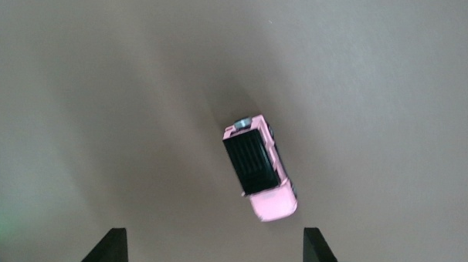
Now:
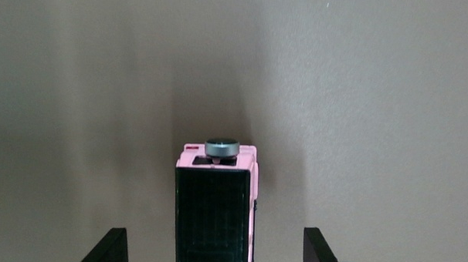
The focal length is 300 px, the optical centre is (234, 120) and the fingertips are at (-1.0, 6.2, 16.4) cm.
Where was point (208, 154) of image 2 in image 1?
[236, 128]
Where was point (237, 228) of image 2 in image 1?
[262, 157]
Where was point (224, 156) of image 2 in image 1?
[244, 126]
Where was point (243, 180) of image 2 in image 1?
[256, 133]
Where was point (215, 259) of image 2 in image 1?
[258, 177]
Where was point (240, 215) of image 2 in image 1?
[262, 150]
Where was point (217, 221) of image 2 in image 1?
[252, 158]
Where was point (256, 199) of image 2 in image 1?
[273, 141]
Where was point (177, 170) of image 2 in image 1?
[225, 140]
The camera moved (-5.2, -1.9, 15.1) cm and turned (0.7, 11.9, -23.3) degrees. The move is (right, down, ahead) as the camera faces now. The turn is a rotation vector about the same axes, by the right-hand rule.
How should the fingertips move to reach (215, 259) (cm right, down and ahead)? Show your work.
Match in image 1: (258, 177)
Lens distortion: small
With the camera's turn undone = (258, 177) rotated by (-0.7, -11.9, 23.3) degrees = (171, 174)
Parallax in y = 174 - 259 = -85 px
Pixels from centre = 174 - 120 = 54 px
Depth = (focal length × move down - pixels from centre × move ahead) / parallax = (300 × (-1.9) - 54 × 15.1) / (-85) = (-570 - 815.4) / (-85) = -1385.4 / (-85) = 16.3 cm
Right of the camera = (x - centre x) × depth / focal length = (215 - 234) × 16.3 / 300 = -1.0 cm
Down from the camera = (y - centre y) × depth / focal length = (259 - 120) × 16.3 / 300 = 7.6 cm
Offset = (right, down, depth) - fingertips = (-1.0, 7.6, 16.3) - (-1.0, 6.2, 16.4) = (0.0, 1.4, -0.1) cm
Would closing now pinch that exact spot? maybe
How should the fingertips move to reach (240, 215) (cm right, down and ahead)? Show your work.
Match in image 1: (262, 150)
Lens distortion: small
With the camera's turn undone = (262, 150) rotated by (-0.7, -11.9, 23.3) degrees = (186, 150)
Parallax in y = 150 - 215 = -65 px
Pixels from centre = 150 - 120 = 30 px
Depth = (focal length × move down - pixels from centre × move ahead) / parallax = (300 × (-1.9) - 30 × 15.1) / (-65) = (-570 - 453) / (-65) = -1023 / (-65) = 15.7 cm
Right of the camera = (x - centre x) × depth / focal length = (240 - 234) × 15.7 / 300 = 0.3 cm
Down from the camera = (y - centre y) × depth / focal length = (215 - 120) × 15.7 / 300 = 5.0 cm
Offset = (right, down, depth) - fingertips = (0.3, 5.0, 15.7) - (-1.0, 6.2, 16.4) = (1.3, -1.2, -0.7) cm
Would closing now pinch that exact spot? maybe
